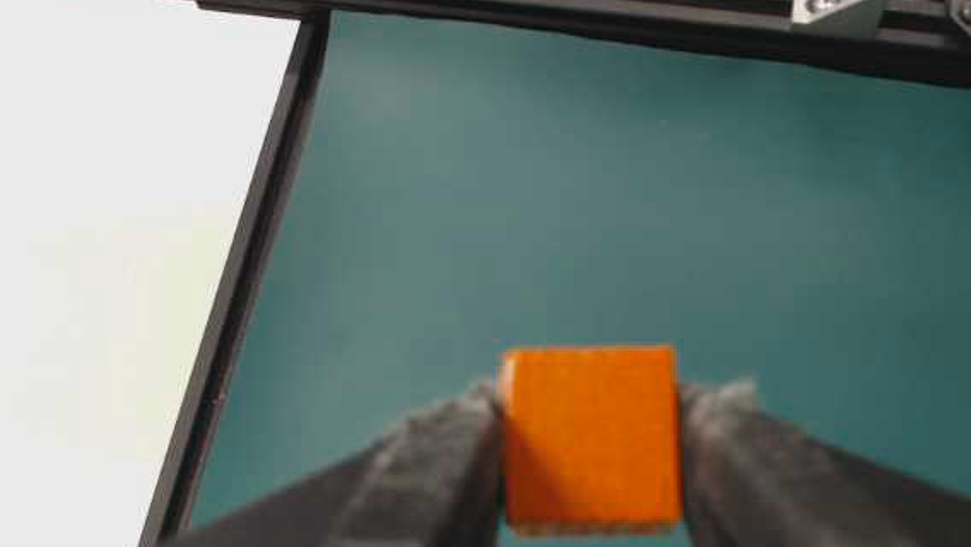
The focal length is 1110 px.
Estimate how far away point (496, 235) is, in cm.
36.0
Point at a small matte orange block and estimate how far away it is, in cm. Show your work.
Pixel: (590, 411)
Endpoints: (587, 349), (592, 530)
Apparent size = sqrt((592 - 587)^2 + (530 - 349)^2) = 181 px
Actual size ≈ 2.3 cm
Distance = focal length * actual size / apparent size = 1110 * 2.3 / 181 = 14.1 cm
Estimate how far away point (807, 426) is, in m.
0.332
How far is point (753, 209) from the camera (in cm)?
35.7
